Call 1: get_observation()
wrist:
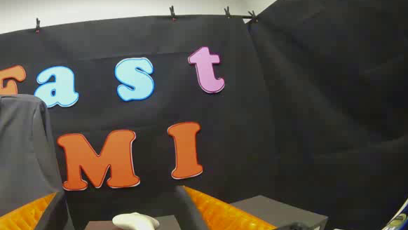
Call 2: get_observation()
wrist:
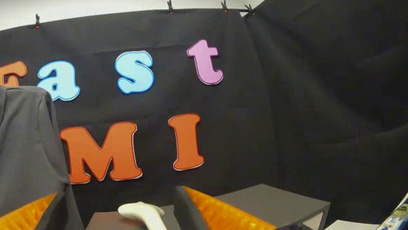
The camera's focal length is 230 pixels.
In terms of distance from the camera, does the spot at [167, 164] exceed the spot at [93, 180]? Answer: Yes.
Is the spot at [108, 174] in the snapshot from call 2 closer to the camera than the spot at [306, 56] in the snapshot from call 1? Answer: Yes.
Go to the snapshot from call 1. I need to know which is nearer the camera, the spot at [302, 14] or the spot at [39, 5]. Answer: The spot at [302, 14].
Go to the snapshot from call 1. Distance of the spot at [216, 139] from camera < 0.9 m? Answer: No.
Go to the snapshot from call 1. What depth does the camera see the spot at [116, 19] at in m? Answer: 1.21 m.
